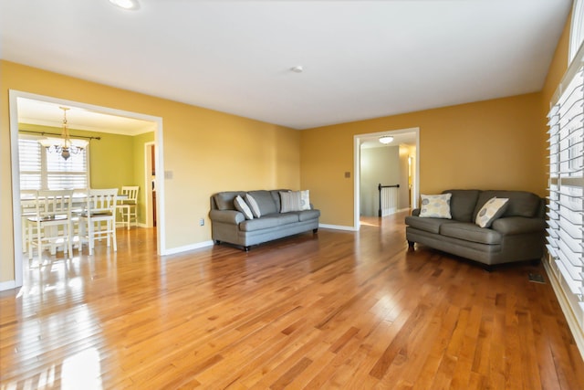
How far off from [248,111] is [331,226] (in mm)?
3201

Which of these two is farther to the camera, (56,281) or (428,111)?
(428,111)

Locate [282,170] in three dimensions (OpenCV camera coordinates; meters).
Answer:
(-0.23, -0.59, 6.44)

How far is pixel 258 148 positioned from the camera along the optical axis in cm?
580

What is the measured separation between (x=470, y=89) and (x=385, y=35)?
7.49 ft

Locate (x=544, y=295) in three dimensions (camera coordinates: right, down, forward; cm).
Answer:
(239, 95, 254)

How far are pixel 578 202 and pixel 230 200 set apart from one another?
435cm

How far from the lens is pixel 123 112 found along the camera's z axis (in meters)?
3.71

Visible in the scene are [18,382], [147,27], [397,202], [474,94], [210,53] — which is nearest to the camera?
[18,382]

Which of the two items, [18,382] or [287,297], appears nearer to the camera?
[18,382]

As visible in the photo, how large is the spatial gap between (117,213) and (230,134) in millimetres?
4118

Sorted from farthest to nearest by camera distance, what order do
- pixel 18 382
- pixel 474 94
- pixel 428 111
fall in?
1. pixel 428 111
2. pixel 474 94
3. pixel 18 382

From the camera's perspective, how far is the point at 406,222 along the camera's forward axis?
435 centimetres

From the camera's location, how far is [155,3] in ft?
6.47

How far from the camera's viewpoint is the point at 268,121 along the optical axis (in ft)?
19.1

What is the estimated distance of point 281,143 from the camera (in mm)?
6367

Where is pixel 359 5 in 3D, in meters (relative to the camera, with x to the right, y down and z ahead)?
(0.51, -1.43, 2.03)

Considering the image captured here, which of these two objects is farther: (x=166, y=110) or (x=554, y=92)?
(x=166, y=110)

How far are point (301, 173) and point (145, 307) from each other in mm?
5053

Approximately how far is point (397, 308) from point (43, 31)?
3894 mm

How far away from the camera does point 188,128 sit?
14.7ft

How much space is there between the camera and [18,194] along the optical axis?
9.63 feet

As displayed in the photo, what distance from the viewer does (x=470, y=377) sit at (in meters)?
1.49
